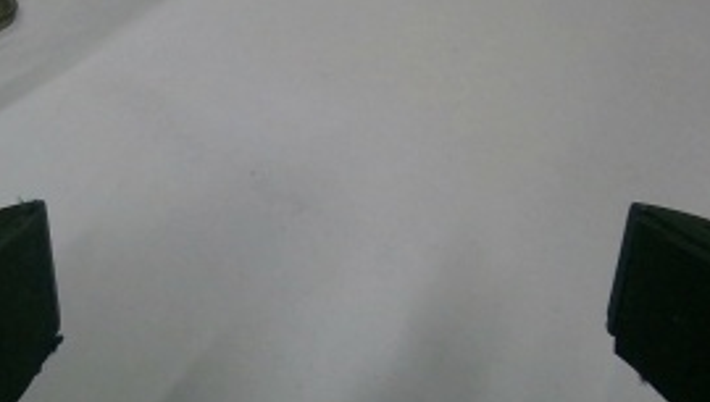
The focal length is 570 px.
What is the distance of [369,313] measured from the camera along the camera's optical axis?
0.14 m

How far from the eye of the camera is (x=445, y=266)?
15.8 centimetres

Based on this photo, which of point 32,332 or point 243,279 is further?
point 243,279

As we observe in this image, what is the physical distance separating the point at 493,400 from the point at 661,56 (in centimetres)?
17.4

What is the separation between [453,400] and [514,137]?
0.10 m

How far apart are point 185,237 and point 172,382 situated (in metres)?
0.04

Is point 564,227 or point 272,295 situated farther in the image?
point 564,227

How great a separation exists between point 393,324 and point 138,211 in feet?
0.24

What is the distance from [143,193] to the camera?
0.498 feet

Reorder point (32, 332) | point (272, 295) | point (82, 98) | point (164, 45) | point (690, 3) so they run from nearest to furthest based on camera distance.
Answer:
point (32, 332) < point (272, 295) < point (82, 98) < point (164, 45) < point (690, 3)

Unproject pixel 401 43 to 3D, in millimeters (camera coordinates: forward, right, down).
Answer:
(216, 17, -59)

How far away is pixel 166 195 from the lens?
0.15 metres

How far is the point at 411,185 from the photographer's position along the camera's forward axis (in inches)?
6.84

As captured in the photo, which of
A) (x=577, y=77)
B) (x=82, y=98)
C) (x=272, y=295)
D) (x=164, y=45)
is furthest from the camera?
(x=577, y=77)

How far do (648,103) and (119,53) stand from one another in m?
0.19

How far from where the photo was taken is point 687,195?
196 millimetres

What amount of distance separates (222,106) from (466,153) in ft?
0.26

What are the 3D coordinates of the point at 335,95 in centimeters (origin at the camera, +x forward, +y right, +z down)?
(19.2, -0.7, -3.5)

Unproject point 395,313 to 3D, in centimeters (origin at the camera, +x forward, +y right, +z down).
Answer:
(14.6, 1.0, 2.8)

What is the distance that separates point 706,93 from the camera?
23.3 centimetres

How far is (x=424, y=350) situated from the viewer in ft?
0.47

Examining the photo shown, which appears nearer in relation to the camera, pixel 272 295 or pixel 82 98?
pixel 272 295

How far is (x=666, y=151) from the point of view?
0.21m
